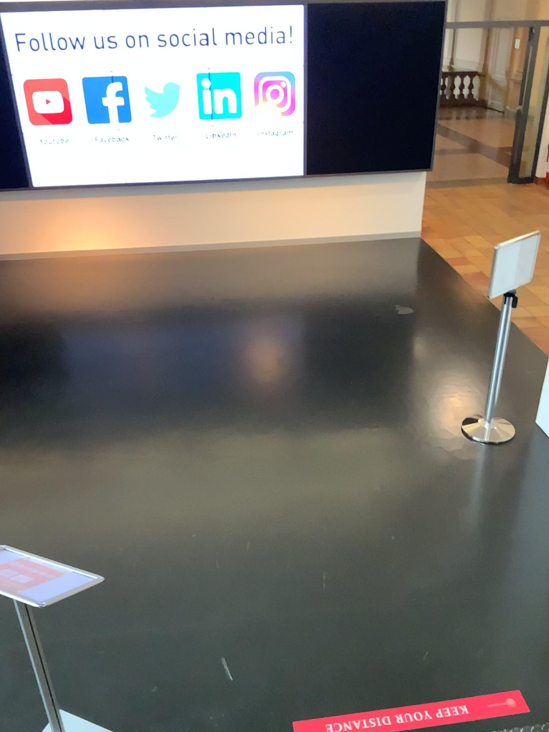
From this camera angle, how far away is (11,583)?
204 cm

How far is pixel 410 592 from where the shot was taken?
130 inches

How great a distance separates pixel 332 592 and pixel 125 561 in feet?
3.62

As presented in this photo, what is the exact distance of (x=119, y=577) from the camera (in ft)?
11.1

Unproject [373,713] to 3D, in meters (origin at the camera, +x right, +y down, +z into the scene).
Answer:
(0.41, 1.45, 2.74)

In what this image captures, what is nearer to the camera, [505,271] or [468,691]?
[468,691]

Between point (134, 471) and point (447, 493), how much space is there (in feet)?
6.36

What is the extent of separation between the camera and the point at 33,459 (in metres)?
4.30

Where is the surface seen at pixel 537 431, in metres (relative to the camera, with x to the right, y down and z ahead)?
(1.78, 0.45, 4.48)

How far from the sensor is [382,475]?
4.12m

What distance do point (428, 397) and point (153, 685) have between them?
2887 mm

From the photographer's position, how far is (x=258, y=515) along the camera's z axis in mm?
3807

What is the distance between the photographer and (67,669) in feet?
9.59

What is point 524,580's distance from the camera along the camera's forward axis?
3.34 meters

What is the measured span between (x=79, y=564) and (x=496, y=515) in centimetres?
232

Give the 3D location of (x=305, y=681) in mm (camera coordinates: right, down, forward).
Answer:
(133, 1376, 2858)

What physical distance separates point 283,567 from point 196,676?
74cm

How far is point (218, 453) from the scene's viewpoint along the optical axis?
4338 mm

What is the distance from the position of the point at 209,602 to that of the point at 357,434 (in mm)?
1685
